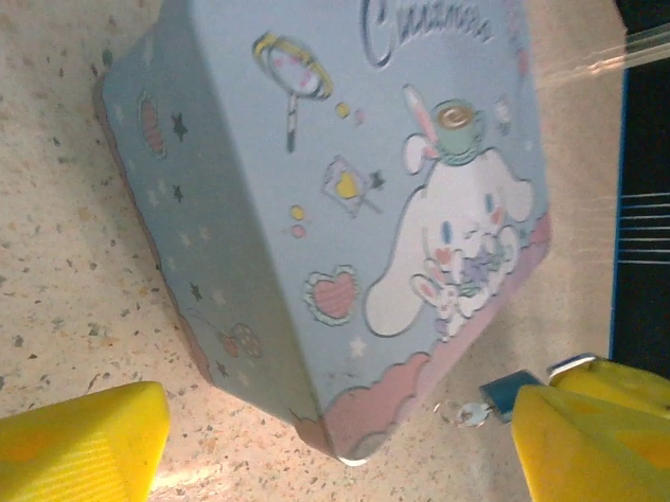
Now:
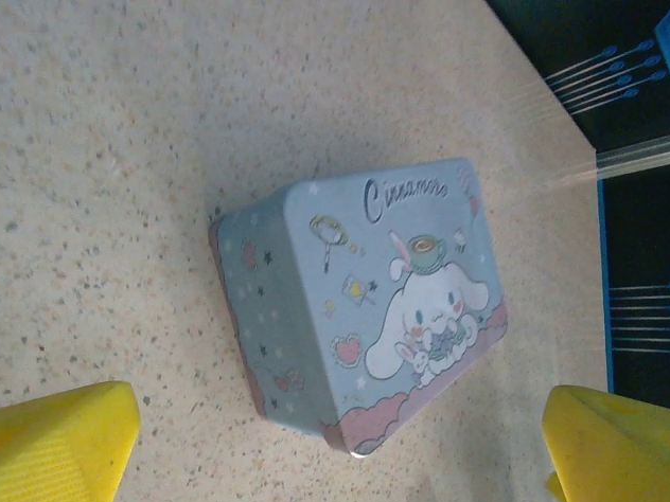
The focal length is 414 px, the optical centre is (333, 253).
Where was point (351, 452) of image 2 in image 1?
[342, 459]
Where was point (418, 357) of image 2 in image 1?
[443, 295]
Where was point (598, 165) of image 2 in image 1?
[627, 50]
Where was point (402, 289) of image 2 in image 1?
[422, 188]
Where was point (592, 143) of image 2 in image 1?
[624, 20]
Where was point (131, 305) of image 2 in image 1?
out of view
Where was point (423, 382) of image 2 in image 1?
[450, 332]
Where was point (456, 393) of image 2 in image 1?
hidden
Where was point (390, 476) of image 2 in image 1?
hidden
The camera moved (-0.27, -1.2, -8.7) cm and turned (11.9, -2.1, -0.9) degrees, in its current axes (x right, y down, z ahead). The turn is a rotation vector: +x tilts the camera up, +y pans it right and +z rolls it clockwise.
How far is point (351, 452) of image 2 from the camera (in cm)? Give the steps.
Same point in image 1: (342, 459)
Lens distortion: small
Corrected for the turn = (342, 459) rotated by (-11.9, 2.1, 0.9) degrees = (355, 581)
Shift in y = 581 − 452 = 129 px
Pixels from centre = 581 − 253 = 328 px
Depth = (focal length × move down − pixels from centre × move ahead) ÷ shift = (414 × (-1.2) − 328 × (-8.7)) ÷ 129 = (-496.8 − (-2853.6)) ÷ 129 = 2356.8 ÷ 129 = 18.3 cm
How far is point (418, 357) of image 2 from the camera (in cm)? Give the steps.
Same point in image 1: (443, 295)
Lens distortion: small
Corrected for the turn = (443, 295) rotated by (-11.9, 2.1, 0.9) degrees = (463, 388)
Shift in x = 463 − 418 = 45 px
Pixels from centre = 463 − 333 = 130 px
Depth = (focal length × move right − pixels from centre × move ahead) ÷ shift = (414 × (-0.27) − 130 × (-8.7)) ÷ 45 = (-111.78 − (-1131)) ÷ 45 = 1019.22 ÷ 45 = 22.6 cm
